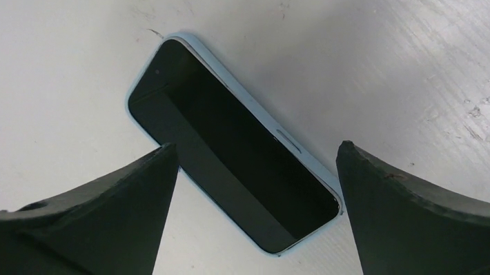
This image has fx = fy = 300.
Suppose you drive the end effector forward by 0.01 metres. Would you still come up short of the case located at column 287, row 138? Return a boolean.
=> True
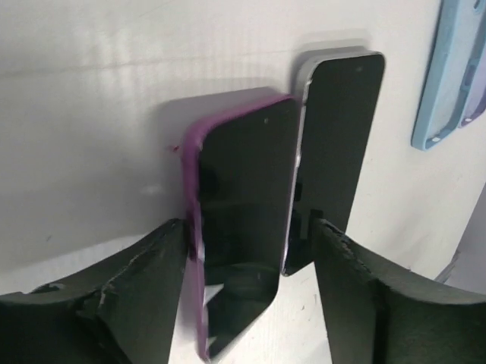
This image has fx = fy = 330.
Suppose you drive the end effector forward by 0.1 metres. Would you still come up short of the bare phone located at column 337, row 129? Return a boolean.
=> False
